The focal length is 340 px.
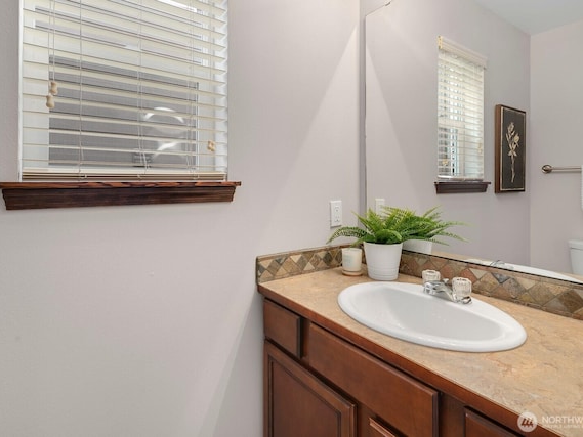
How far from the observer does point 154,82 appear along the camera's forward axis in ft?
3.72

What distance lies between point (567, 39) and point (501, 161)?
38cm

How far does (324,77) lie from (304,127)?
0.83ft

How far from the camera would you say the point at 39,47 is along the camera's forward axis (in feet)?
3.06

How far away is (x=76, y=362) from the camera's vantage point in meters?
1.01

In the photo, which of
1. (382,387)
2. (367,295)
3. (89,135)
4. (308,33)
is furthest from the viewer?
(308,33)

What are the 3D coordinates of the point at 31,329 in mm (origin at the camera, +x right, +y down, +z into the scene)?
(-721, 306, 940)

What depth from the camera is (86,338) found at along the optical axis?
102 cm

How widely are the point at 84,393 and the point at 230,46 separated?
4.07 feet

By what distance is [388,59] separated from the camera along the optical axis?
1570 millimetres

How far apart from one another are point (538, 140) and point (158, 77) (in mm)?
1236

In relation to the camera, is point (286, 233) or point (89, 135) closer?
point (89, 135)

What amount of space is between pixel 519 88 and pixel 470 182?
13.8 inches

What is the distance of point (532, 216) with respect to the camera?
44.3 inches

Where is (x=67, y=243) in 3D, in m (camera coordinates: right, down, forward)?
(-0.65, 0.07, 0.99)

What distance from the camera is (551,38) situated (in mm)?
1039

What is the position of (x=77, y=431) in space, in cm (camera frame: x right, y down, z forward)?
(-64, 64, 102)

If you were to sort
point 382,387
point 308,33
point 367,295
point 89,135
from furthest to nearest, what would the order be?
point 308,33 → point 367,295 → point 89,135 → point 382,387

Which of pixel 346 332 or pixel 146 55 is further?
pixel 146 55

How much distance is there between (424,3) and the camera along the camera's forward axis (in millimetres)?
1441

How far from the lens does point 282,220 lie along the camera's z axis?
1.41 m

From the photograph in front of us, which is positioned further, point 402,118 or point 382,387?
point 402,118

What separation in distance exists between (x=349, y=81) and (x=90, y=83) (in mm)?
1068
